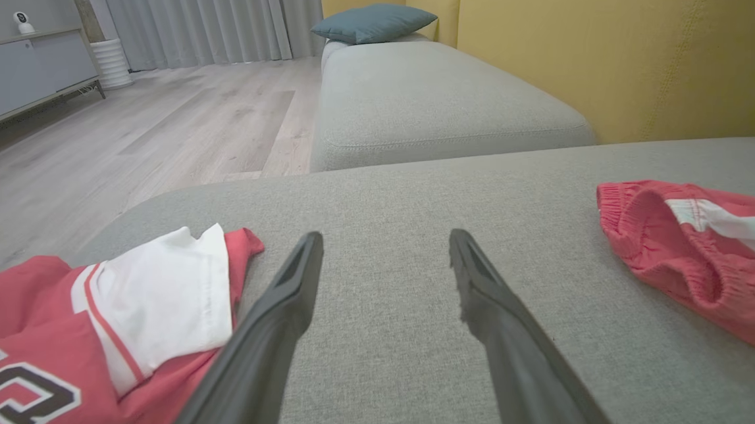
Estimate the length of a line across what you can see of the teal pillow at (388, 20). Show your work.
True span ≈ 65.0 cm
Endpoints: (311, 31), (435, 15)
Apparent span = √((435 - 311)² + (31 - 15)²) = 125 px
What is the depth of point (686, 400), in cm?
16.1
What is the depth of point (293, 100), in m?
2.041
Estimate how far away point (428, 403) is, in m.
0.170
